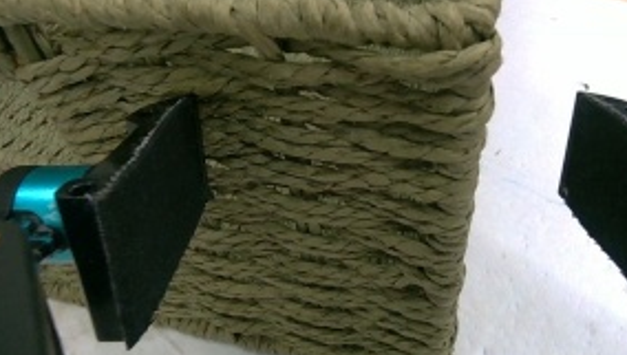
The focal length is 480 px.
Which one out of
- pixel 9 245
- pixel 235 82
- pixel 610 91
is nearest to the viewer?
pixel 9 245

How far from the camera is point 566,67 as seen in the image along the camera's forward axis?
259 millimetres

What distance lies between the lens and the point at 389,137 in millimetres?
86

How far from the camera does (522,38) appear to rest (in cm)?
28.2

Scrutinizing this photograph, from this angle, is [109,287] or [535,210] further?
[535,210]

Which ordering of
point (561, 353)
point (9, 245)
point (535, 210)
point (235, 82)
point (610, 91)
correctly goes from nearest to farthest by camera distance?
point (9, 245) < point (235, 82) < point (561, 353) < point (535, 210) < point (610, 91)

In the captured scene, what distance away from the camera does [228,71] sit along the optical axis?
0.283 ft

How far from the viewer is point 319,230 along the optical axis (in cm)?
10.6

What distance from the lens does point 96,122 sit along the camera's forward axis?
10.0cm

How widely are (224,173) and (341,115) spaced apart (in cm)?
3.1

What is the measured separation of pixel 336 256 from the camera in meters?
0.11

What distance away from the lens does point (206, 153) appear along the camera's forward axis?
0.330 ft

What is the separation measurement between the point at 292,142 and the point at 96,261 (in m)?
0.04

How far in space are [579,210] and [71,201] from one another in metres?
0.09

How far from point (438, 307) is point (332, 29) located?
6.8 centimetres

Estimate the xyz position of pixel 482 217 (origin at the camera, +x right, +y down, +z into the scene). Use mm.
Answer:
(69, 16, 192)

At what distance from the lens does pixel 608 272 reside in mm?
170

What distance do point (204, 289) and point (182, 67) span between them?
80mm

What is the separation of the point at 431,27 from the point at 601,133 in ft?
0.14

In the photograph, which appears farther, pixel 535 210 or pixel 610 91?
pixel 610 91

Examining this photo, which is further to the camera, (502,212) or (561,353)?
(502,212)

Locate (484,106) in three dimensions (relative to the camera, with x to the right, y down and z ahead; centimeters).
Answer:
(2.9, -1.2, 7.9)

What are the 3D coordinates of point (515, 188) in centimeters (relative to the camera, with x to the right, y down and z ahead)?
(8.7, 0.5, 20.0)
